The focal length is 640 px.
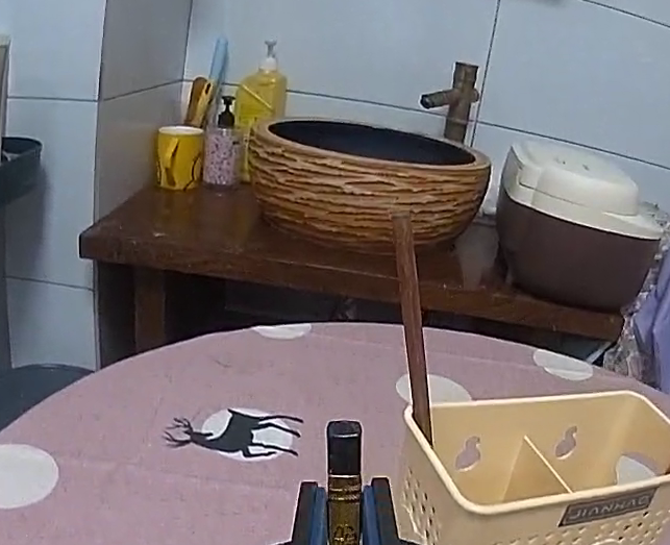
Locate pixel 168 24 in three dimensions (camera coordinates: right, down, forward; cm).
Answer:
(-30.2, -45.7, 108.1)

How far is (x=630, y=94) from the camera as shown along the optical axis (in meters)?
1.178

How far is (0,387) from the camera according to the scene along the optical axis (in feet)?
2.991

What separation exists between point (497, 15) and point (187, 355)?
928mm

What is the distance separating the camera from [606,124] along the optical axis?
120.6cm

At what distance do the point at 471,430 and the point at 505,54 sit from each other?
105.8cm

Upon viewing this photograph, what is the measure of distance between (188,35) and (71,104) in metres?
0.415

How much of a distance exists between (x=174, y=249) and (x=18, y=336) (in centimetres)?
37.8

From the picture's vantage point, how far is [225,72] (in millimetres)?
1212

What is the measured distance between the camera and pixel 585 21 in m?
1.138

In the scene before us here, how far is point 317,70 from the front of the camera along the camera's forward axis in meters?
1.213

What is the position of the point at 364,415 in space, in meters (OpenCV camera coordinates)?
(0.025, 0.122, 0.537)

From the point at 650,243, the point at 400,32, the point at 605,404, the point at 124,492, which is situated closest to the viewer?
the point at 605,404

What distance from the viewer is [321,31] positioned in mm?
1186

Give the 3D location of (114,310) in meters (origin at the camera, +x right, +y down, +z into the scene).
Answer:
(-0.362, 0.057, 1.006)

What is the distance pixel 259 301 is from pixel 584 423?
85.0 cm

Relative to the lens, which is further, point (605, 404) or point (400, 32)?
point (400, 32)

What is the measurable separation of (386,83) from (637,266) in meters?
0.620

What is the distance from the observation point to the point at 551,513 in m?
0.227

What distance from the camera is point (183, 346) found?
0.602m

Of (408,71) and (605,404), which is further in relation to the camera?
(408,71)

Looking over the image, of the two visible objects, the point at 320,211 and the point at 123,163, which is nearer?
the point at 320,211

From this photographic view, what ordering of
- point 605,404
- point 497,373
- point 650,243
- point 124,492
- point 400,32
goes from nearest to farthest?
point 605,404 → point 124,492 → point 497,373 → point 650,243 → point 400,32
